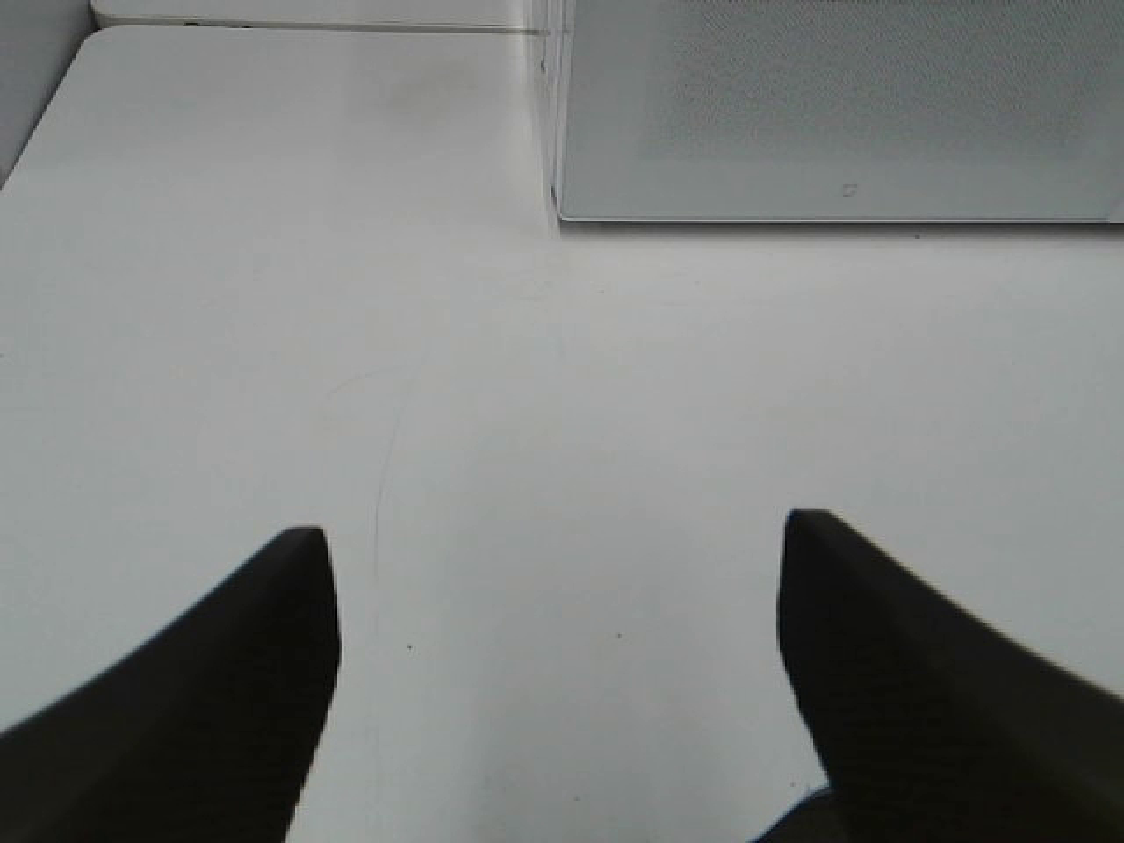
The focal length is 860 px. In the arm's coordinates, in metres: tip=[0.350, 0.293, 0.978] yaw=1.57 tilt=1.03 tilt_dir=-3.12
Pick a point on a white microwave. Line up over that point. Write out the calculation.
White microwave: pixel (843, 104)
Spot straight below the gripper: below the picture
Offset right in the picture ≈ 0.153 m
Offset up in the picture ≈ 0.358 m
Picture right, in the arm's axes = (cos(yaw), sin(yaw)) = (cos(1.57), sin(1.57)) = (0.001, 1.000)
Picture up, in the arm's axes = (-sin(yaw), cos(yaw)) = (-1.000, 0.001)
Move = offset right · picture right + offset up · picture up = 0.153 · (0.001, 1.000) + 0.358 · (-1.000, 0.001) = (-0.358, 0.153) m
Target = tip + move = (0.350, 0.293) + (-0.358, 0.153) = (-0.008, 0.446) m
Length of the move = √((-0.358)² + 0.153²) = 0.389 m
Lined up before the move (within 0.02 m)? 0.389 ≥ 0.02, so no
